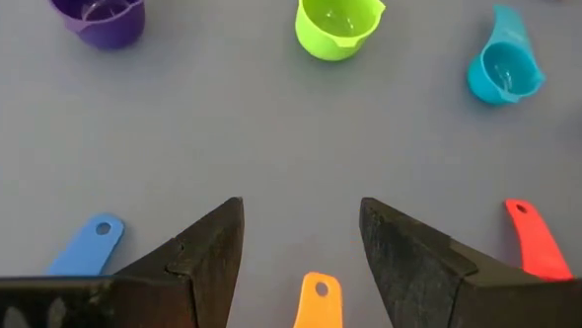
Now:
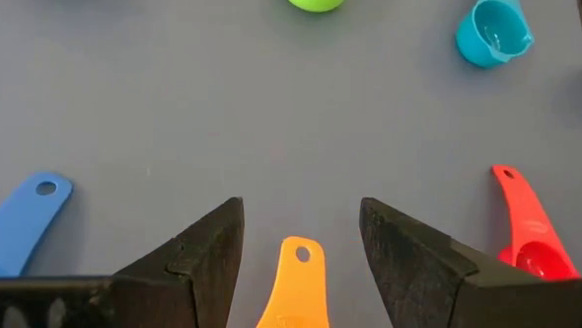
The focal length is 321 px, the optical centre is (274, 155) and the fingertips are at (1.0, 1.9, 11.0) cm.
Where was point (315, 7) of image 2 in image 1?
[330, 57]
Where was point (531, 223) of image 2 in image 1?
[543, 258]
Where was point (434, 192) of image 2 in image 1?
[446, 227]
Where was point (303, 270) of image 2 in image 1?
[322, 304]
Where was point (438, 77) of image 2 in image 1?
[450, 116]
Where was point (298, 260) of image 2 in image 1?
[317, 294]
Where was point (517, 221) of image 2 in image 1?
[528, 255]
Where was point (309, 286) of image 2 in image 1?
[327, 318]
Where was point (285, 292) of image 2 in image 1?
[305, 325]
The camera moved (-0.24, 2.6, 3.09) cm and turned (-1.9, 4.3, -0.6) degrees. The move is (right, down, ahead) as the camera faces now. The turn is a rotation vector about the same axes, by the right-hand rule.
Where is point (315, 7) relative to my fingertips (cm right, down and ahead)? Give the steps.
Same point in image 1: (330, 57)
Lens distortion: small
Without the rotation = (330, 57) rotated by (1.9, -4.3, 0.6) degrees = (307, 47)
Shift in y = 47 - 7 = 40 px
Pixels from centre = 47 - 155 = -108 px
Depth = (focal length × move down - pixels from centre × move ahead) / shift = (321 × 2.6 - (-108) × 3.09) / 40 = (834.6 - (-333.72)) / 40 = 1168.32 / 40 = 29.2 cm
Right of the camera = (x - centre x) × depth / focal length = (315 - 274) × 29.2 / 321 = 3.7 cm
Down from the camera = (y - centre y) × depth / focal length = (7 - 155) × 29.2 / 321 = -13.5 cm
From the fingertips = (right, down, depth) - fingertips = (3.7, -13.5, 29.2) - (1.0, 1.9, 11.0) = (2.7, -15.4, 18.2) cm
If I closed now, would that point be between the fingertips? no
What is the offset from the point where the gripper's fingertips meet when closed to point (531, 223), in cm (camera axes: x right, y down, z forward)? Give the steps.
Same point in image 1: (543, 258)
Lens distortion: small
Without the rotation = (543, 258) rotated by (1.9, -4.3, 0.6) degrees = (501, 243)
Shift in x = 501 - 531 = -30 px
Pixels from centre = 501 - 274 = 227 px
Depth = (focal length × move right - pixels from centre × move ahead) / shift = (321 × (-0.24) - 227 × 3.09) / (-30) = (-77.04 - 701.43) / (-30) = -778.47 / (-30) = 25.9 cm
Right of the camera ≈ 21.1 cm
Down from the camera ≈ 5.6 cm
From the fingertips = (right, down, depth) - fingertips = (21.1, 5.6, 25.9) - (1.0, 1.9, 11.0) = (20.1, 3.7, 14.9) cm
If I closed now, would that point be between the fingertips? no
